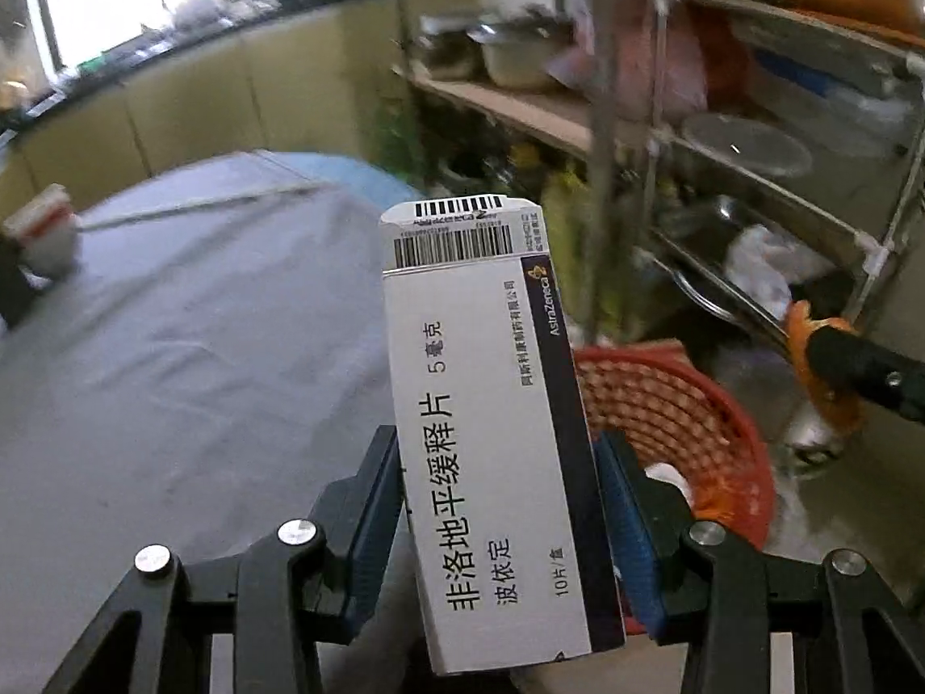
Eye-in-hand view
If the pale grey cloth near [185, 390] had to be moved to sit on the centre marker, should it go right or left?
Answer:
right
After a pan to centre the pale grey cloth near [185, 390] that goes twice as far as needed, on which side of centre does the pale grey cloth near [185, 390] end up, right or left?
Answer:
right
